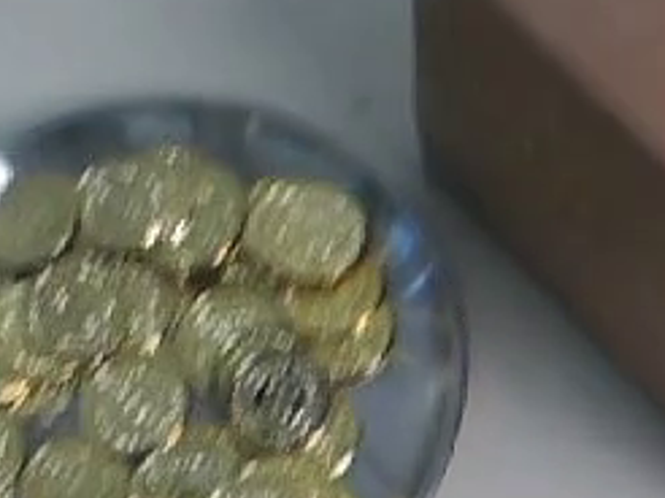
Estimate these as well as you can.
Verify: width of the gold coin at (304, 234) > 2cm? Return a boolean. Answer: True
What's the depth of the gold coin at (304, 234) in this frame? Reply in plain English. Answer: Estimated at 43.1cm.
